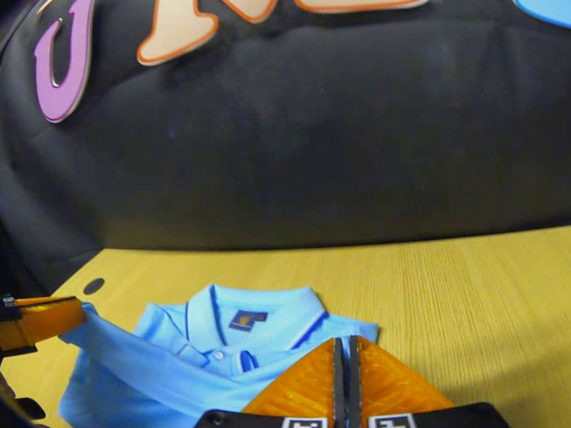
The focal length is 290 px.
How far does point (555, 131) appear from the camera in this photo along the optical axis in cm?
20.1

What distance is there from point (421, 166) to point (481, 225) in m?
0.13

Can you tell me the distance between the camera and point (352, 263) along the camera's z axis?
341 millimetres

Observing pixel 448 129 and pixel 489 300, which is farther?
pixel 448 129

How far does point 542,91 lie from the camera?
184 mm

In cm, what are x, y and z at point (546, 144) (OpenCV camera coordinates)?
(31.3, -10.4, 21.5)

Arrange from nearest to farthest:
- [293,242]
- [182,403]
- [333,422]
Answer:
[333,422], [182,403], [293,242]

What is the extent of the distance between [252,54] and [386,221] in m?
0.29

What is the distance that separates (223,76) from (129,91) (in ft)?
0.54

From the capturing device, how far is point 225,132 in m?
0.32

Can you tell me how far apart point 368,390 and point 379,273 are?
0.24m

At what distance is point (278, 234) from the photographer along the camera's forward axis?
1.292 ft

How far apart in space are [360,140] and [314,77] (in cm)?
9.6

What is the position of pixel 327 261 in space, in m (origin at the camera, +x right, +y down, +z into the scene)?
(0.054, 0.071, 0.360)

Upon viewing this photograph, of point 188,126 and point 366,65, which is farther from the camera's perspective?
point 188,126

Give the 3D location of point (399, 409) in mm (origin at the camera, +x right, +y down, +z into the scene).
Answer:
(34, 75, 65)

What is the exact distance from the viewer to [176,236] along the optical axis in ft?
1.50

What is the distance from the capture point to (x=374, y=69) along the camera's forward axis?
242 millimetres

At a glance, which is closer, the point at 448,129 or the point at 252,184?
the point at 448,129

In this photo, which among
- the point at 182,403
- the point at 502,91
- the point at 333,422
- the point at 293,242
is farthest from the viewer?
the point at 293,242

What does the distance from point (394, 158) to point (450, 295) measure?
0.608 feet

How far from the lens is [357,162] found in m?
0.30

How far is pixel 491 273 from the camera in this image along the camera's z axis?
9.58 inches
